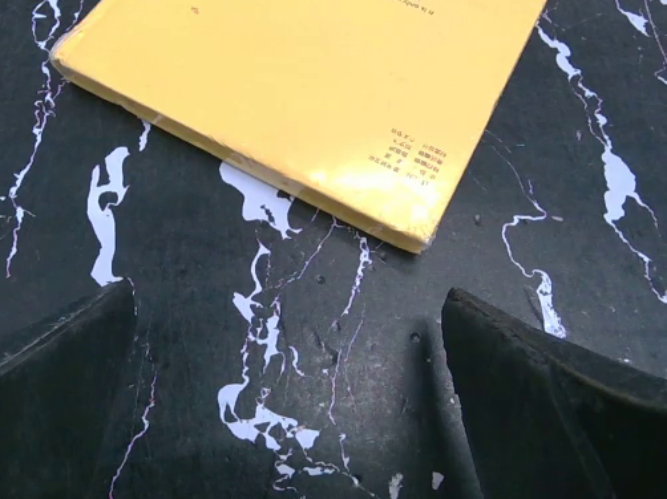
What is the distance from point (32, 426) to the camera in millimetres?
90

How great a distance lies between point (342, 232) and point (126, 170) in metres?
0.079

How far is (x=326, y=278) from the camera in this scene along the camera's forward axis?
0.170 m

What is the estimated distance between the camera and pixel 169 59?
18.1 centimetres

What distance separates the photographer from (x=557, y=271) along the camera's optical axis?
17.7 centimetres

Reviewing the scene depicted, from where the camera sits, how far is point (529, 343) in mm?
103

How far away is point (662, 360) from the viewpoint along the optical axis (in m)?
0.169

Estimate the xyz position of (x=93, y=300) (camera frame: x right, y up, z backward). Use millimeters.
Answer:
(-59, -13, -123)

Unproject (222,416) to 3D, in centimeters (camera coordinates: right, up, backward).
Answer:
(-3.3, -4.9, -15.2)

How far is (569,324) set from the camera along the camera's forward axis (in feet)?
0.559

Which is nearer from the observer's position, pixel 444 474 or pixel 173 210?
pixel 444 474

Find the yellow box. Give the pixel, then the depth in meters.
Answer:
[338,41], 0.188 meters

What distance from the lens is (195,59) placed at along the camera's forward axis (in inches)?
7.14

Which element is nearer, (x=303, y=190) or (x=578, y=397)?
(x=578, y=397)

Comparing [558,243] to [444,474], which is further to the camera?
[558,243]

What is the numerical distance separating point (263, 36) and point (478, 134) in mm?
85

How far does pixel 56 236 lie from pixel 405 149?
12.0 cm

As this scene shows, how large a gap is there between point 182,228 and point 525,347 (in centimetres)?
11.4
